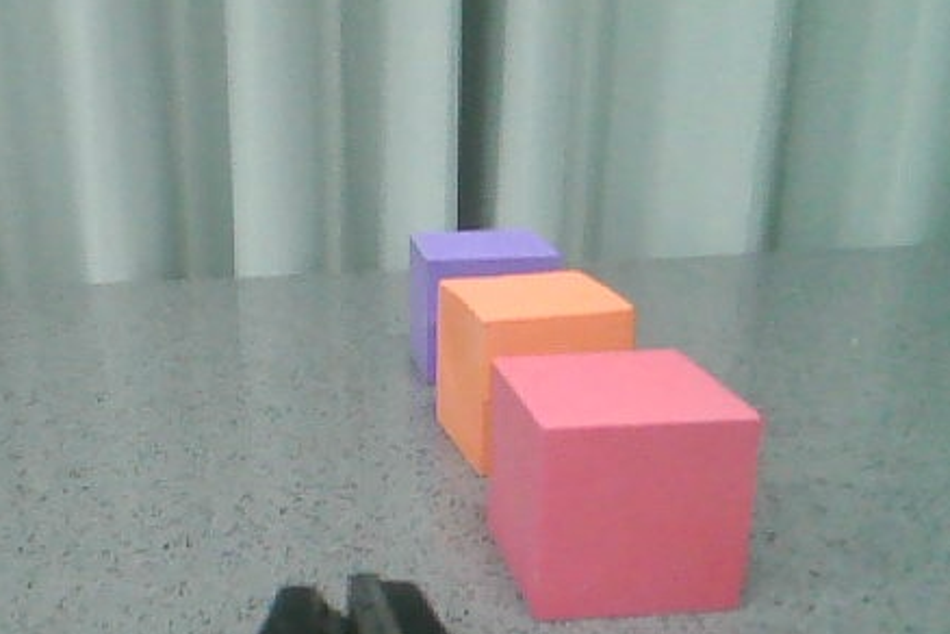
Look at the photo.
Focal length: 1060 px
> To push the pinkish-red cube @ (x=627, y=450) off the farther of the photo's left and right edges, which side of it do I poke, left or right?
A: right B: left
A
> Suppose the pinkish-red cube @ (x=627, y=450) gets bumped leftward in the photo. Does that move it toward the centre?
A: yes B: no
A
